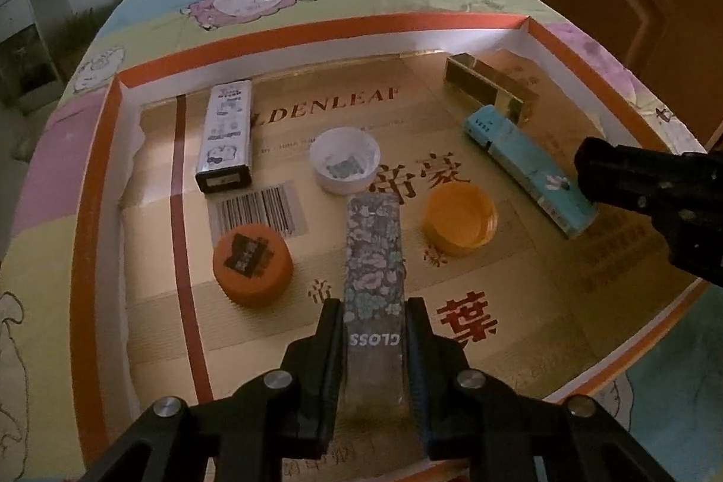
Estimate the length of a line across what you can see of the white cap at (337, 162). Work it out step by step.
Physical span ≈ 3.0 cm
Opposite edges: (313, 169), (379, 151)
Span in pixels = √((379 - 313)² + (169 - 151)²) = 68 px
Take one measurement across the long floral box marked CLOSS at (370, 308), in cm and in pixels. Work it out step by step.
Physical span ≈ 1.9 cm
Opposite edges: (344, 308), (404, 309)
Span in pixels = √((404 - 344)² + (309 - 308)²) = 60 px
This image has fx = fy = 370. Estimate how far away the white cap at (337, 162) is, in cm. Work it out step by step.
Distance from the camera = focal length · physical span / span in pixels = 370 · 3.0 / 68 = 16.3 cm
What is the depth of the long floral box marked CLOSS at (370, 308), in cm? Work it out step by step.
Distance from the camera = focal length · physical span / span in pixels = 370 · 1.9 / 60 = 11.7 cm
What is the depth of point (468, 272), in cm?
14.7
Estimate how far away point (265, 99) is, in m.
0.202
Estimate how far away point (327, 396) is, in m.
0.077
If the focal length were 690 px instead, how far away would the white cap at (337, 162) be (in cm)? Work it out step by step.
Distance from the camera = focal length · physical span / span in pixels = 690 · 3.0 / 68 = 30.4 cm
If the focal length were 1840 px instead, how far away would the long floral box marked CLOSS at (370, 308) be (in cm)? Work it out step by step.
Distance from the camera = focal length · physical span / span in pixels = 1840 · 1.9 / 60 = 58.3 cm
